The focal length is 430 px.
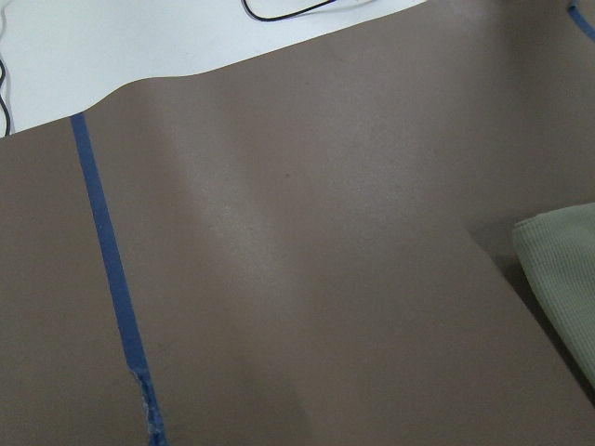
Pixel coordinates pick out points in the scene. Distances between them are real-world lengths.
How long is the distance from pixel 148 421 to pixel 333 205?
0.526 feet

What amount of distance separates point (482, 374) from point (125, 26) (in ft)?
1.776

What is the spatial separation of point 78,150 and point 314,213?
17.4 cm

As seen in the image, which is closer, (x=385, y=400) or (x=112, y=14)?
(x=385, y=400)

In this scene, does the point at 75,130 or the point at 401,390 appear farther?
the point at 75,130

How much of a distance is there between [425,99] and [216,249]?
0.615 feet

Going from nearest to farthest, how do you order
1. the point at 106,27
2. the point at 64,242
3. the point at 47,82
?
1. the point at 64,242
2. the point at 47,82
3. the point at 106,27

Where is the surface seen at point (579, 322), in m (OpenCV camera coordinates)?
(0.153, 0.053, 0.235)

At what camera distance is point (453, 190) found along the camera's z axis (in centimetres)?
28.0

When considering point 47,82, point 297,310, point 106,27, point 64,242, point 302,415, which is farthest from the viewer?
point 106,27

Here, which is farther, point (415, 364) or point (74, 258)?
point (74, 258)

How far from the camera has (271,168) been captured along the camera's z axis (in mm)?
293

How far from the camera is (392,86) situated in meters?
0.326

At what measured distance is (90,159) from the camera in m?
0.301

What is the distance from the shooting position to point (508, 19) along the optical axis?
36.0 cm

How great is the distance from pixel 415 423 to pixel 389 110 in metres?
0.208

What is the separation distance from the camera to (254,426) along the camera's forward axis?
217 millimetres

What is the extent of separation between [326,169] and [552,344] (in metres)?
0.166

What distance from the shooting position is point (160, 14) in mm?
541

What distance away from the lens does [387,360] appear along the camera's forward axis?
0.230 metres

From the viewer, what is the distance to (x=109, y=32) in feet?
1.725

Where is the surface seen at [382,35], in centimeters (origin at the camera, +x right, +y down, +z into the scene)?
(6.9, -15.6, 35.4)

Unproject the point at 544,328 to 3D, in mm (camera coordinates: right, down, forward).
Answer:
(135, 56, 236)
